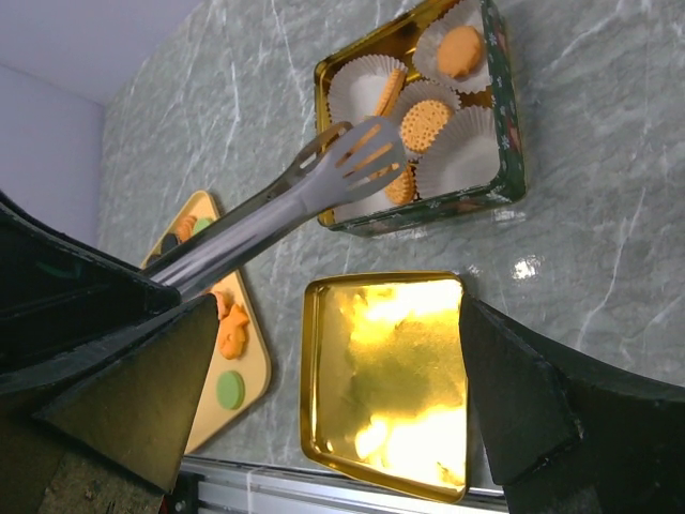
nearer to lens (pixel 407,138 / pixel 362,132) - pixel 362,132
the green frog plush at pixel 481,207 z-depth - no green frog plush in this image
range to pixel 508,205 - 0.325 m
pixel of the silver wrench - no silver wrench in view
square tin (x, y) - 439,206
